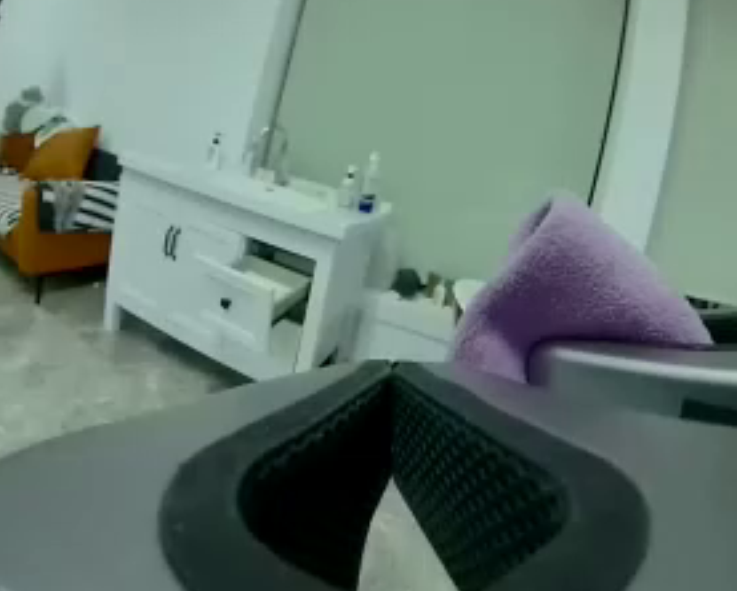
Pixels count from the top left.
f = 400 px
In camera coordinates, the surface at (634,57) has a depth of 1.16 m.
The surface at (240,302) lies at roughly 1.13 m from the camera.
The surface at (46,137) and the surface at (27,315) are 1.18 m apart.
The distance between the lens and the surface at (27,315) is 1.54 m.
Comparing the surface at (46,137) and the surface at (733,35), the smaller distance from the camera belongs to the surface at (733,35).
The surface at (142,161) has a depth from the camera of 1.35 m.
